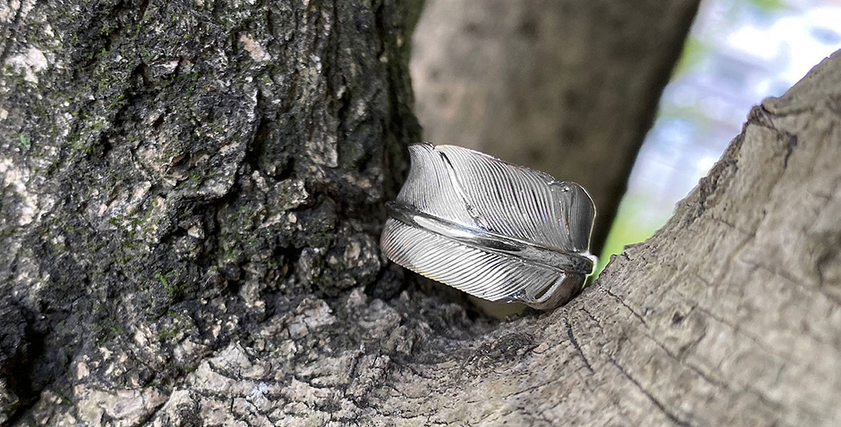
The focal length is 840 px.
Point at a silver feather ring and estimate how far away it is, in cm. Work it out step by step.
Location: (491, 227)
Edges: (397, 198), (594, 259)
Size in pixels = √((594 - 397)² + (259 - 198)²) = 206 px
Physical size ≈ 2.1 cm
Depth = focal length × physical size / size in pixels = 840 × 2.1 / 206 = 8.6 cm
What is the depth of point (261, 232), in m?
0.085
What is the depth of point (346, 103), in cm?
9.2
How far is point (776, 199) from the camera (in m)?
0.060
